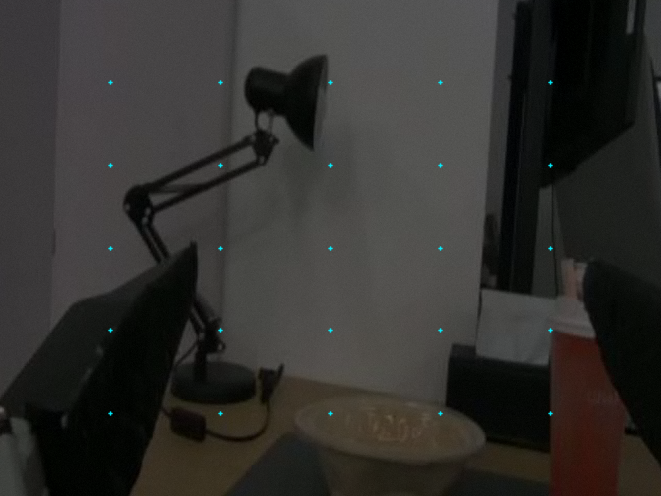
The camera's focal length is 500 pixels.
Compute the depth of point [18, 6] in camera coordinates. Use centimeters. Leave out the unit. 105.4
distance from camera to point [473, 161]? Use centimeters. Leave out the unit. 94.2
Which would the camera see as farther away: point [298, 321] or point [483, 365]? point [298, 321]
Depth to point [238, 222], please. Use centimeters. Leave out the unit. 107.7
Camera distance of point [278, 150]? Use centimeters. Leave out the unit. 105.5
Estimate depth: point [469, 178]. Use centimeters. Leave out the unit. 94.3
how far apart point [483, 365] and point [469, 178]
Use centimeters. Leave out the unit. 29.2
